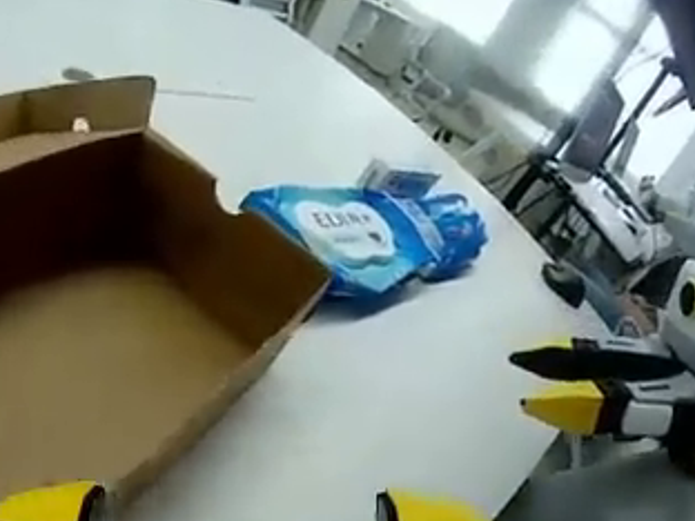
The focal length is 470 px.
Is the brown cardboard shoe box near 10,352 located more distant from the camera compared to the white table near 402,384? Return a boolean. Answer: false
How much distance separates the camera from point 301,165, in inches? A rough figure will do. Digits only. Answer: 22
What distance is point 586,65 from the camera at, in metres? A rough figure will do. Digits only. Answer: 3.76
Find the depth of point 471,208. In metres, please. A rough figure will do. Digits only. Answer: 0.56
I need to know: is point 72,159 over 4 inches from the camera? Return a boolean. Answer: true
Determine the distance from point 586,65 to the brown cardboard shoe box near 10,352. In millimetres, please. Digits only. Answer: 4738
